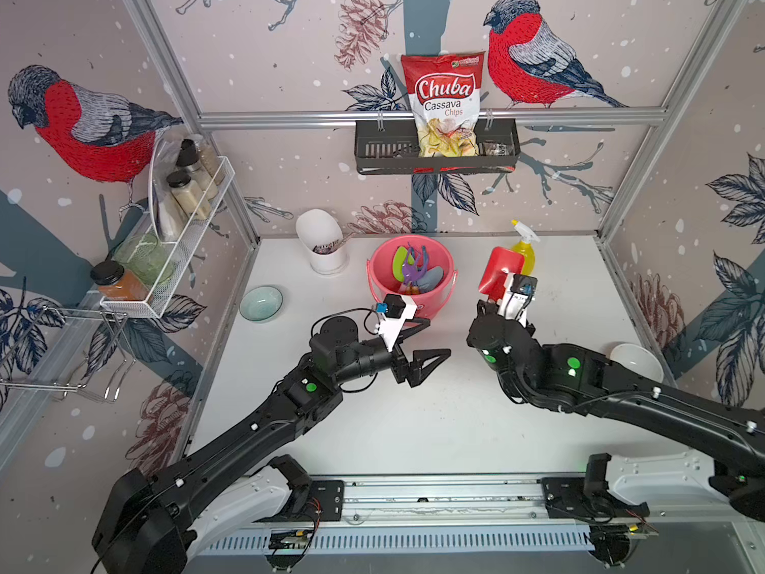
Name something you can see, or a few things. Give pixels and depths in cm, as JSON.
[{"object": "purple toy rake pink handle", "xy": [415, 265], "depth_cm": 98.3}, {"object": "green toy shovel yellow handle", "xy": [397, 262], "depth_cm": 99.8}]
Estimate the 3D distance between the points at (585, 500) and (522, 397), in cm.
40.3
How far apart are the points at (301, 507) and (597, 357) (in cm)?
58.6
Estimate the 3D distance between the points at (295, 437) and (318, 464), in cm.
32.7
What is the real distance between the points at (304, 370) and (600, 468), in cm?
54.8
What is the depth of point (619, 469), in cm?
62.6
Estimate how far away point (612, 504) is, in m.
0.648
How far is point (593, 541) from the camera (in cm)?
70.8
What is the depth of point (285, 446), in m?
0.533
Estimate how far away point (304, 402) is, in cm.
54.7
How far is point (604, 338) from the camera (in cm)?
98.7
